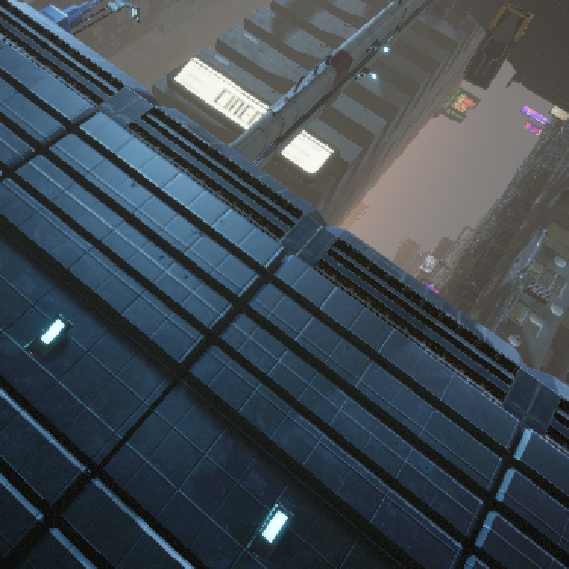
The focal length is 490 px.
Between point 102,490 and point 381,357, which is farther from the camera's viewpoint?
point 381,357

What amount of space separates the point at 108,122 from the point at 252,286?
5.51 metres

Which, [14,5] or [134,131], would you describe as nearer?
[134,131]

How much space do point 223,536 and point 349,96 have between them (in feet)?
97.5

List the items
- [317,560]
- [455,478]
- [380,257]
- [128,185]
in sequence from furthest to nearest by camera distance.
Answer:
[380,257], [128,185], [455,478], [317,560]

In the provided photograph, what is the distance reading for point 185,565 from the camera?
26.1ft

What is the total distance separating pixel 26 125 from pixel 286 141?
31.6 feet

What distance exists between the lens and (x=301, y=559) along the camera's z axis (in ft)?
28.0

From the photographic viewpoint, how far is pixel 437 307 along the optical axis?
1176 centimetres

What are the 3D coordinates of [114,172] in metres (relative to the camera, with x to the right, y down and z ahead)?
(-3.97, -2.61, 10.90)

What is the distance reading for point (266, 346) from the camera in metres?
9.86

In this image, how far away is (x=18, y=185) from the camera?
10312mm

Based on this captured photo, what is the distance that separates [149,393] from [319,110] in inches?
555

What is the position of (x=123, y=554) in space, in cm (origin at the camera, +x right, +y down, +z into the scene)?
(-263, 438, 778)

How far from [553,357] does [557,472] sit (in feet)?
60.5

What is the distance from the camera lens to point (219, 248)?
10.6 metres

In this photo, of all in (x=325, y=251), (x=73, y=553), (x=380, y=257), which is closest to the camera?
(x=73, y=553)

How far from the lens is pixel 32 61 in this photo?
12.5 meters

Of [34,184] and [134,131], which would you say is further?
[134,131]

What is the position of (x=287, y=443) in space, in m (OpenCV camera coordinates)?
(0.02, 2.95, 9.13)

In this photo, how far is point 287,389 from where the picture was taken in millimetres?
9574

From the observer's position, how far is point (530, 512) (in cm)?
958

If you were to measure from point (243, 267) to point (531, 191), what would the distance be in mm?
26928
